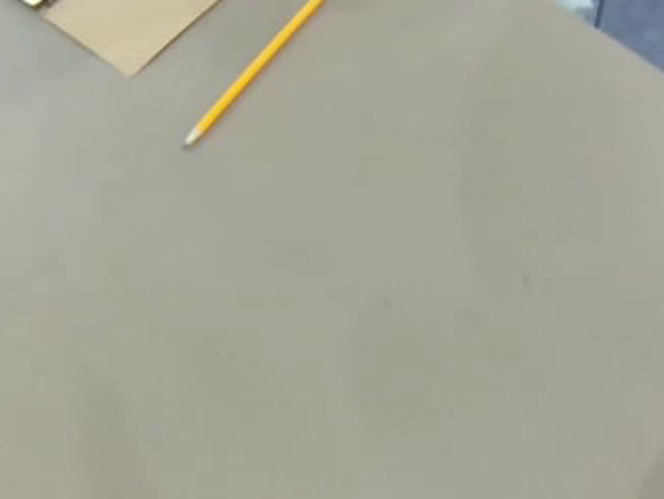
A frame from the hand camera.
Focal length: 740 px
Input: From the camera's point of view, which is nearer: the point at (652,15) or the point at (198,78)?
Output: the point at (198,78)
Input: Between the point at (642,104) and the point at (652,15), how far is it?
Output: around 1.376 metres
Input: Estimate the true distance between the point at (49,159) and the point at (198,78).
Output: around 0.129 metres
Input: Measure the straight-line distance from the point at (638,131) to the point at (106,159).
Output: around 0.384 metres
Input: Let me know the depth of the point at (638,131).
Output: around 0.494 metres
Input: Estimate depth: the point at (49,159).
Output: around 0.535 metres
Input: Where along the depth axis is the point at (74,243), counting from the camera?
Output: around 0.501 metres
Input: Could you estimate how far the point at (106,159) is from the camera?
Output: around 0.528 metres
